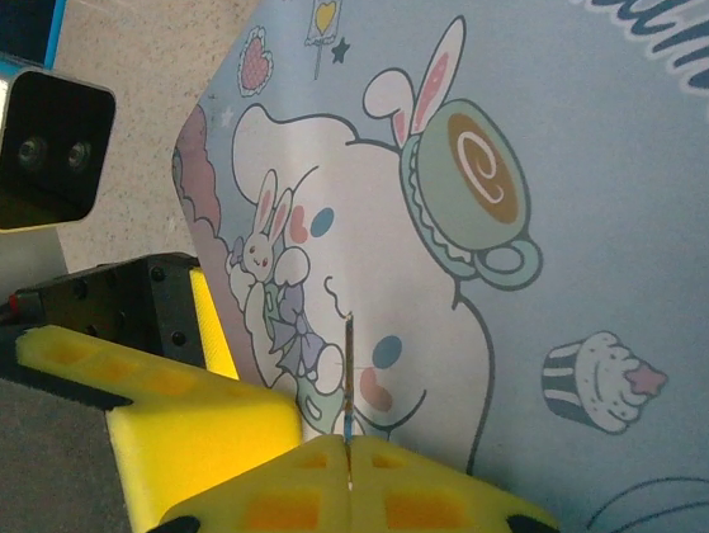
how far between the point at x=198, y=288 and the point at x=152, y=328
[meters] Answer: approximately 0.024 metres
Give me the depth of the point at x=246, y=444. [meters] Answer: approximately 0.101 metres
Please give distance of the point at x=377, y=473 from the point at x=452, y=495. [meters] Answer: approximately 0.012 metres
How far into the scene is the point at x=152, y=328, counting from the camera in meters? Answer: approximately 0.183 metres
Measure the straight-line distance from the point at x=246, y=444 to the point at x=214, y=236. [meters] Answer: approximately 0.062 metres
